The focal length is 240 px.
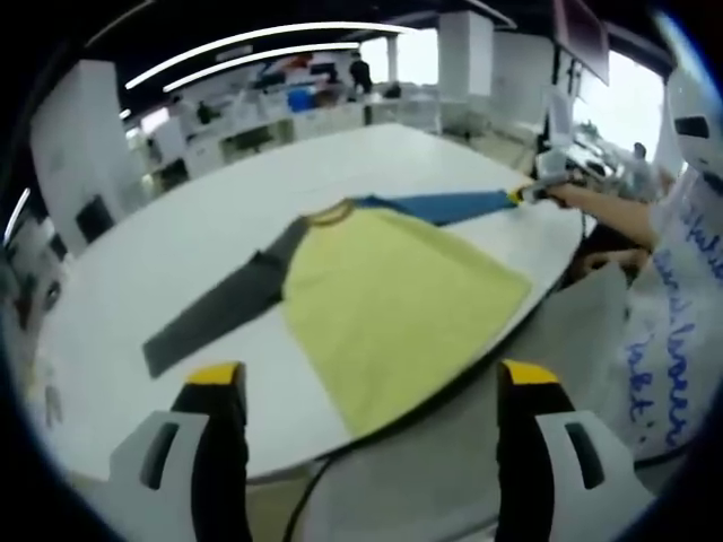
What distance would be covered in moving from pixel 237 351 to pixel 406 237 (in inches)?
14.30

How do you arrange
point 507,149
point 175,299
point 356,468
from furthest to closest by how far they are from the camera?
point 507,149, point 175,299, point 356,468

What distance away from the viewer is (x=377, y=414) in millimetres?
239

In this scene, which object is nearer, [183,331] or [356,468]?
[356,468]

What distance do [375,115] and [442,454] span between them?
3.220 m

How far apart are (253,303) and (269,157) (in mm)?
808

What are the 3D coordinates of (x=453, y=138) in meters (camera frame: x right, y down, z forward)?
(1.304, -1.958, 3.221)

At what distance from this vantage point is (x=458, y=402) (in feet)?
0.868

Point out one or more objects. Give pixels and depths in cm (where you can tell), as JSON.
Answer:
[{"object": "grey sleeve", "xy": [215, 311], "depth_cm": 35.1}, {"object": "blue sleeve", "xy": [446, 206], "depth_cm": 55.0}, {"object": "cable", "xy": [305, 497]}, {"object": "round white table", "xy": [170, 260], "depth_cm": 45.9}]

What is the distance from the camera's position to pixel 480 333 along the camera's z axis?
308mm

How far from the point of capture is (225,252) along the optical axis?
46.7cm

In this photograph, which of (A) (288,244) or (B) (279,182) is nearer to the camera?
(A) (288,244)

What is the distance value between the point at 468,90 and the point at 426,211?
4.264 meters

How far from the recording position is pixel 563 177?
37.1 cm

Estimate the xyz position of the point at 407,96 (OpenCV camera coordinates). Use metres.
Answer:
(0.385, -1.723, 2.019)

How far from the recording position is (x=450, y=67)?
3.145 m

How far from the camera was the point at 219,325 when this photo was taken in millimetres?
329

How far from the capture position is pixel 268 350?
12.01 inches
